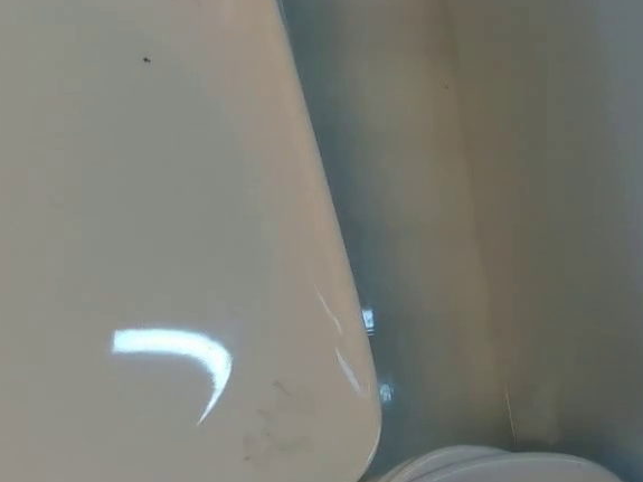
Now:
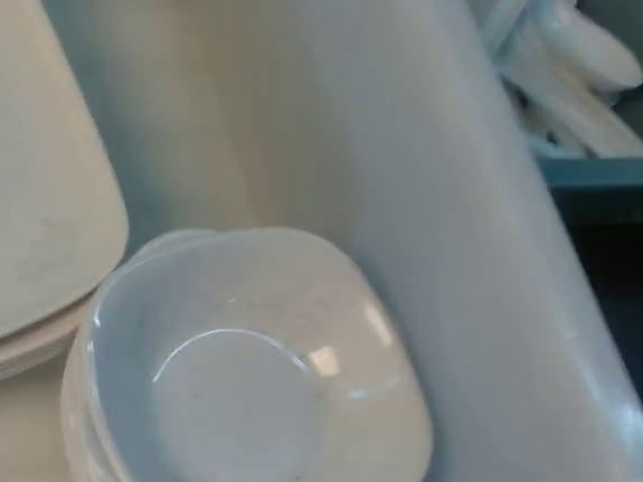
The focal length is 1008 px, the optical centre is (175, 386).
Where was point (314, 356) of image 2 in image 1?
out of view
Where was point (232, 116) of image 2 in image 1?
[481, 207]
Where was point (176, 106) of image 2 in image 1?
[419, 189]
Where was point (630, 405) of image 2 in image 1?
out of view
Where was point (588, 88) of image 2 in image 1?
out of view
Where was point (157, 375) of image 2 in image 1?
out of view
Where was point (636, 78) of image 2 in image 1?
out of view
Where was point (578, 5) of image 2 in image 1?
out of view
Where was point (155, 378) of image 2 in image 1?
out of view
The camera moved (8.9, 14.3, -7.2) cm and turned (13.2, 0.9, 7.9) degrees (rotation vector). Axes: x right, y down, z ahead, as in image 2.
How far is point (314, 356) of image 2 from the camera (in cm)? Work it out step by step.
Match in image 1: out of view, so can't triangulate
Depth by eye ≈ 40.3 cm
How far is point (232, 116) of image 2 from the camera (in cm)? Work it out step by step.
Match in image 1: (481, 207)
Lens distortion: small
Without the rotation = (481, 207) rotated by (-13.2, -0.9, -7.9) degrees = (447, 402)
Parallax in y = 402 - 116 = 286 px
Pixels from centre = 402 - 386 = 16 px
Depth = (focal length × move down - pixels from centre × move ahead) / parallax = (1008 × 14.3 - 16 × (-7.2)) / 286 = (14414.4 - (-115.2)) / 286 = 14529.6 / 286 = 50.8 cm
